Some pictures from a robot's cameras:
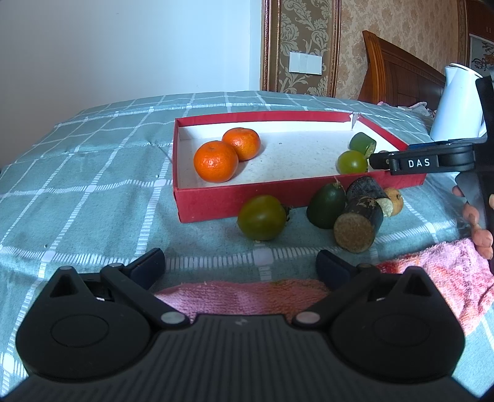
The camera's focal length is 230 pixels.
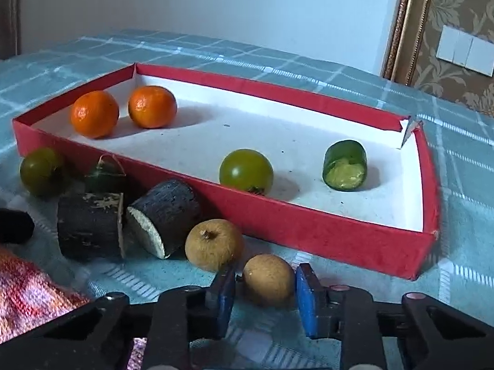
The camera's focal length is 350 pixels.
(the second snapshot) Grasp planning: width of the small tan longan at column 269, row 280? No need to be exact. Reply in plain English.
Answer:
The width across the small tan longan at column 269, row 280 works out to 23 millimeters.
